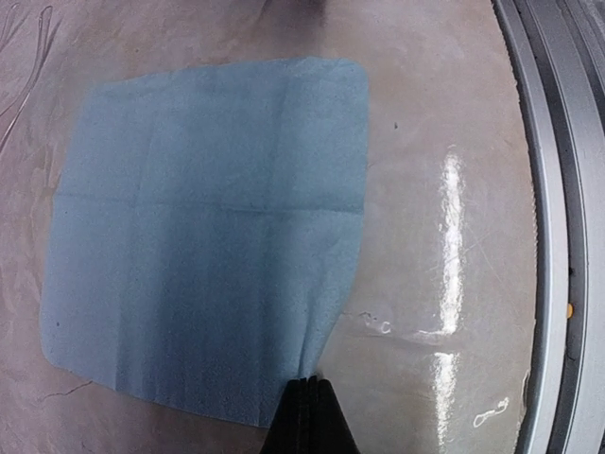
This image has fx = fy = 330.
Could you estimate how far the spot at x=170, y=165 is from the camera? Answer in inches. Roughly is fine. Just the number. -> 5
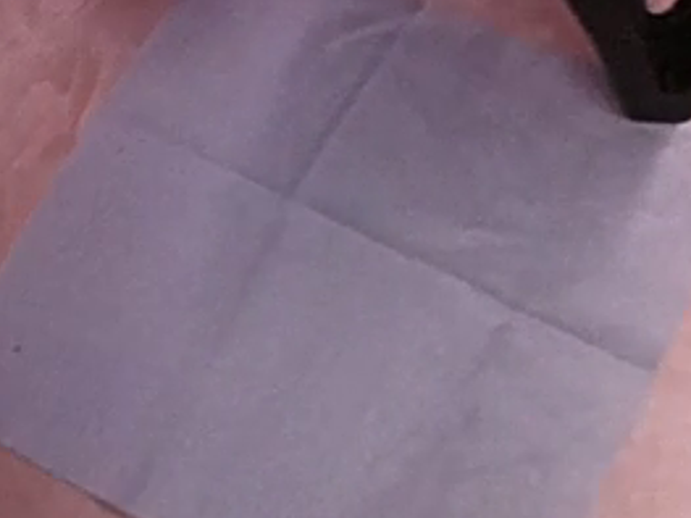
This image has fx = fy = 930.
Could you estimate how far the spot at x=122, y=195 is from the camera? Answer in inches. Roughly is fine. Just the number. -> 8
